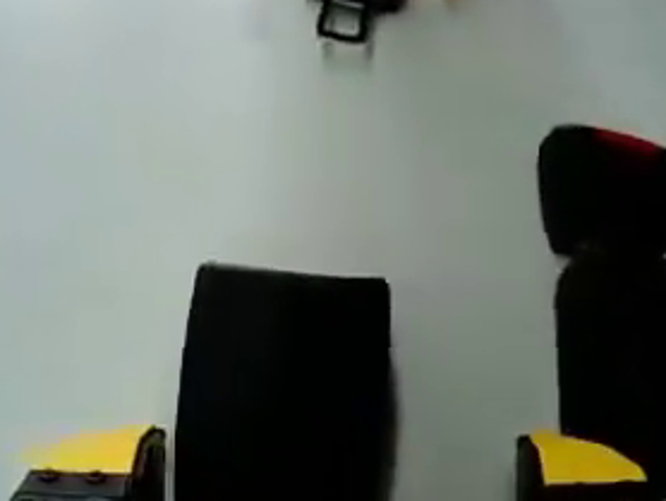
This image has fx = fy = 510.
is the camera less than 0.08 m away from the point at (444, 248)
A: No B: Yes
A
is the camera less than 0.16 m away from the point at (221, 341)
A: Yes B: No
A
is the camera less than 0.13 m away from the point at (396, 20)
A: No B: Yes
A
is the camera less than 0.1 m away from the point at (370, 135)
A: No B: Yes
A
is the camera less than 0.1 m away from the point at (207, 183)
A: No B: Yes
A
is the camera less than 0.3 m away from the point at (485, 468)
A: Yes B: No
A
